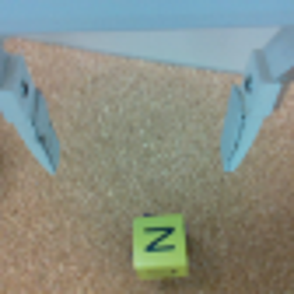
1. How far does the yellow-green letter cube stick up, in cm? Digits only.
7
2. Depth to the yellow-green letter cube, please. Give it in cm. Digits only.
25
